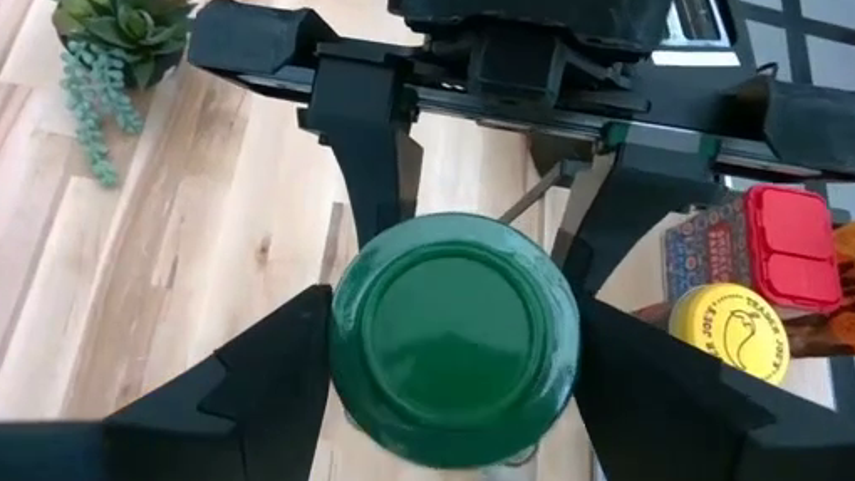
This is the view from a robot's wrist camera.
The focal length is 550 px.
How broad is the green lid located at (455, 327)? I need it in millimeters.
My estimate is 42mm.

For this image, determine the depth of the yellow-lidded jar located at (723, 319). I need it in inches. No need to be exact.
Depth: 9in.

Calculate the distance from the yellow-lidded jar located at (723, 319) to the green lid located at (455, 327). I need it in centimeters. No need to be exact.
It's about 19cm.

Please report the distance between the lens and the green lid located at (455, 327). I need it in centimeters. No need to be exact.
The depth is 9cm.

